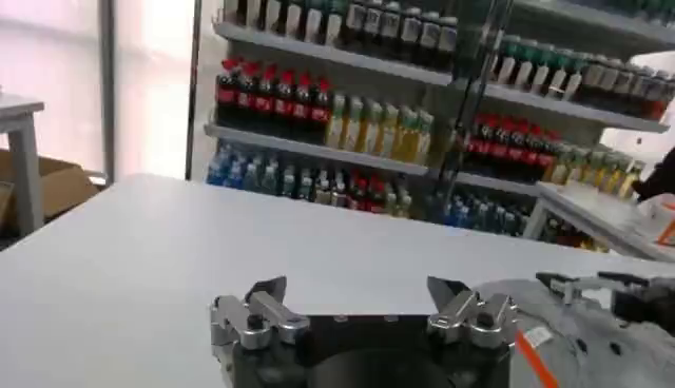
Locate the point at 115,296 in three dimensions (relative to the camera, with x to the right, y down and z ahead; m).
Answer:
(-0.216, 0.095, 0.335)

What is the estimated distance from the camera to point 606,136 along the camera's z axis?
1.780 meters

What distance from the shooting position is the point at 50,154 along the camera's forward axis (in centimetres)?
196.1

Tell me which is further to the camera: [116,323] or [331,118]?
[331,118]

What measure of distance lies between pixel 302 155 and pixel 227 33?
0.587 metres

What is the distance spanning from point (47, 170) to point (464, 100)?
7.202ft

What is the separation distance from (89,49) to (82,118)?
37.2 centimetres

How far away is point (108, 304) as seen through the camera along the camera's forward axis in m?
0.324

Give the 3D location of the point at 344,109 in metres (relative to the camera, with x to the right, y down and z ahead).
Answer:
(0.023, -0.354, 1.382)

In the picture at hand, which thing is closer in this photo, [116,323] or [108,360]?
[108,360]

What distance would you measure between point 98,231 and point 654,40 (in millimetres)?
1967

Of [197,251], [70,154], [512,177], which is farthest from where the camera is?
[70,154]

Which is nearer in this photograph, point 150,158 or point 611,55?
point 611,55

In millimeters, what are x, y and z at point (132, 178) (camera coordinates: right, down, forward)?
(-349, -33, 585)

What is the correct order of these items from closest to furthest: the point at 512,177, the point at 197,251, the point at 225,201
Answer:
the point at 197,251, the point at 225,201, the point at 512,177

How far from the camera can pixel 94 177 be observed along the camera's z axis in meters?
2.015

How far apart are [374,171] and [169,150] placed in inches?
47.65

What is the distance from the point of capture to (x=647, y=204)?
960 mm

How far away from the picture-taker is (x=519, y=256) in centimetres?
62.3

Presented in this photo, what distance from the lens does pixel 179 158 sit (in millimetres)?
1998

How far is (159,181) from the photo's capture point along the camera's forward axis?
59.5 cm

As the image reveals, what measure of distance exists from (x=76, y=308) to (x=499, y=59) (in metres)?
1.500

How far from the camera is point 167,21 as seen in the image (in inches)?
68.24
